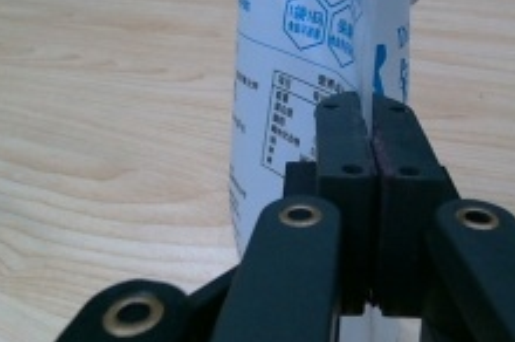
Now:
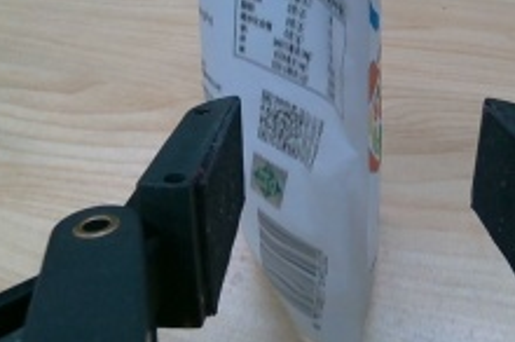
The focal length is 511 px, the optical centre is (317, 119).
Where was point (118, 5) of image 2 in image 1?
[157, 88]
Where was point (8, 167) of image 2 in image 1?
[36, 258]
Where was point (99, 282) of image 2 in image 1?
on the gripper
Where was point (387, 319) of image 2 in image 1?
out of view
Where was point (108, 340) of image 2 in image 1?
on the gripper
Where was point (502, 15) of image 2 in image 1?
out of view
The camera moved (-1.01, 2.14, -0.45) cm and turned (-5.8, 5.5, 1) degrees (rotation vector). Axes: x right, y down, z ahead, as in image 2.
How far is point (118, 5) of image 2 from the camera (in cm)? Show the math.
Same point in image 1: (157, 88)
Lens distortion: small
With the camera's turn undone = (157, 88) rotated by (5.8, -5.5, -1) degrees = (98, 37)
Parallax in y = 37 - 5 = 32 px
Pixels from centre = 37 - 119 = -82 px
Depth = (focal length * move down - pixels from centre * move ahead) / parallax = (511 * 2.14 - (-82) * (-0.45)) / 32 = (1093.54 - 36.9) / 32 = 1056.64 / 32 = 33.0 cm
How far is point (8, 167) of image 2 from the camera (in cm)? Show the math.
Same point in image 1: (36, 258)
Lens distortion: small
With the camera's turn undone = (36, 258) rotated by (5.8, -5.5, -1) degrees = (-22, 216)
Parallax in y = 216 - 167 = 49 px
Pixels from centre = 216 - 119 = 97 px
Depth = (focal length * move down - pixels from centre * move ahead) / parallax = (511 * 2.14 - 97 * (-0.45)) / 49 = (1093.54 - (-43.65)) / 49 = 1137.19 / 49 = 23.2 cm
